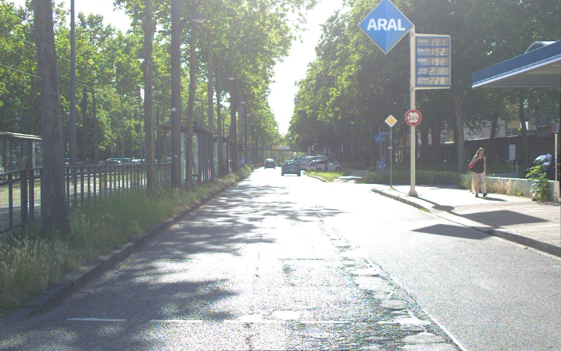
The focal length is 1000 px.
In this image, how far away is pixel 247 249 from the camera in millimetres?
16615

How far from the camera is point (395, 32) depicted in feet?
120

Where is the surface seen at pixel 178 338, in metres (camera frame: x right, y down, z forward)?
(-0.85, 1.40, 8.51)

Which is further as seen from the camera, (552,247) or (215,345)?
(552,247)

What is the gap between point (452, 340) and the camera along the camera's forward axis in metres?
8.48

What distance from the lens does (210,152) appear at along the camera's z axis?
4179cm

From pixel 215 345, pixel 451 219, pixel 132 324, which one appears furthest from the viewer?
pixel 451 219

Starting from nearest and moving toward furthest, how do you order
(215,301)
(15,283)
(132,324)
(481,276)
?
(132,324), (15,283), (215,301), (481,276)

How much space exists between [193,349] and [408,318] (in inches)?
102

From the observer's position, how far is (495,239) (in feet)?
63.3

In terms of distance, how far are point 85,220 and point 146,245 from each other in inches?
70.4

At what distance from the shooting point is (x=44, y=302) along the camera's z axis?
9852mm

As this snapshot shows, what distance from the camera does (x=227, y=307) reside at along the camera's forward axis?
10.1m

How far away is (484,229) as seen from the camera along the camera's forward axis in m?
22.2

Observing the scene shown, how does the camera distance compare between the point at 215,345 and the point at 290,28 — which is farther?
the point at 290,28

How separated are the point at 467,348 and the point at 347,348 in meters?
0.99

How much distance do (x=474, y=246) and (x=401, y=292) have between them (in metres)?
6.72

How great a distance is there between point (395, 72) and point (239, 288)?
65.4 metres

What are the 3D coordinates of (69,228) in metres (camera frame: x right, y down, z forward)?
(-3.03, 0.81, 14.45)

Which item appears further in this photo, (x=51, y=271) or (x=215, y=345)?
(x=51, y=271)

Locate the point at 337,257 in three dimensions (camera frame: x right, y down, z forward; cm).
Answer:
(91, 131, 1543)

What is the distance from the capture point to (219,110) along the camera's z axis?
51362 mm

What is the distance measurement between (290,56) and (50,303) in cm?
5419
